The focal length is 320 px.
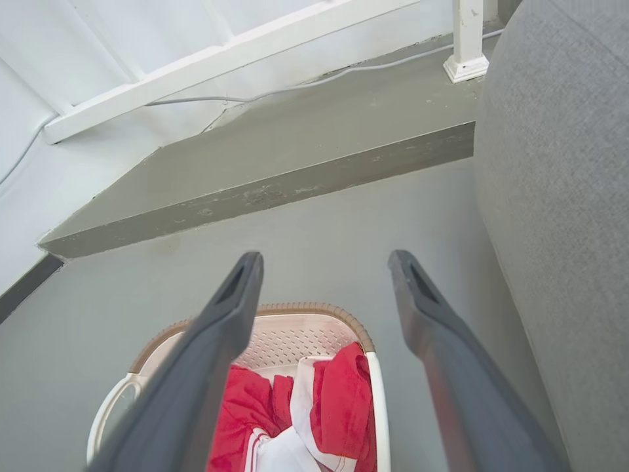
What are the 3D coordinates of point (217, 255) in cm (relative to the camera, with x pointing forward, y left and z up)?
(63.2, 19.1, -4.0)

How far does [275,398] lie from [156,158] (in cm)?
67.4

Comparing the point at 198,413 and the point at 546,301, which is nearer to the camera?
the point at 198,413

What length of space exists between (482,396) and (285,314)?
29.4cm

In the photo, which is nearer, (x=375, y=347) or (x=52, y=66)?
(x=375, y=347)

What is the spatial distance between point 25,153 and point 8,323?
1.361ft

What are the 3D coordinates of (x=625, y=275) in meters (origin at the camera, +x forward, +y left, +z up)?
(0.143, -0.144, -0.018)

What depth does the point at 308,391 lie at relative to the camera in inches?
14.82

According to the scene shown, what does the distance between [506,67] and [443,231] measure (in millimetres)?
274

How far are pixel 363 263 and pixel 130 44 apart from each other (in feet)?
2.33

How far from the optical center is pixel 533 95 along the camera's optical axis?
21.3cm

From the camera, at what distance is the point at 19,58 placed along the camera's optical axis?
571mm

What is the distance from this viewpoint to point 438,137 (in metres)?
0.53

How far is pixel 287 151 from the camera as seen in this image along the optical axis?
0.63 metres

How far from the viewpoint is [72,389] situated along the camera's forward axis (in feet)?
1.85

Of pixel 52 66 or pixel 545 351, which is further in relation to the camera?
pixel 52 66

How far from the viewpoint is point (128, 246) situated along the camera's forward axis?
29.66 inches

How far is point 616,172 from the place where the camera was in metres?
0.15

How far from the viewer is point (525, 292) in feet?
0.86

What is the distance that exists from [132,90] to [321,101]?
375 millimetres

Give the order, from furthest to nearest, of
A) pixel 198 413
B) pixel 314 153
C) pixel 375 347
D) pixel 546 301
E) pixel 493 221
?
pixel 314 153, pixel 375 347, pixel 493 221, pixel 546 301, pixel 198 413

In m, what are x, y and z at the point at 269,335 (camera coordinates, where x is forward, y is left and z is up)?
(0.373, 0.052, -0.116)

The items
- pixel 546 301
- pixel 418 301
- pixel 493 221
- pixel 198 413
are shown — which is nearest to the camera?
pixel 198 413
